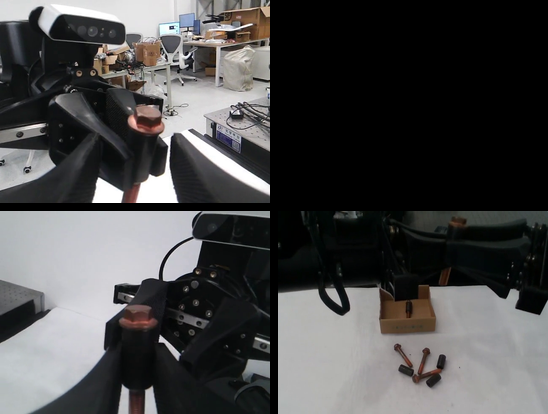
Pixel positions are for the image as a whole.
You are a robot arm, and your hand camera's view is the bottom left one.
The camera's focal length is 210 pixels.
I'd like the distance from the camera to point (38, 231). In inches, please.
I'd say 27.2 inches.
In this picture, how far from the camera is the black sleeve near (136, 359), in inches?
Maybe 4.0 inches.
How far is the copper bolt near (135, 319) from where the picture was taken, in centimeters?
The depth is 10.3 centimeters.
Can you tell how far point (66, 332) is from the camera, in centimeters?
About 69.7 centimeters.
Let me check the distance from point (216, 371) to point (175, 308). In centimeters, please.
Just about 6.7 centimeters.
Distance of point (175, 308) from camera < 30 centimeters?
Yes.
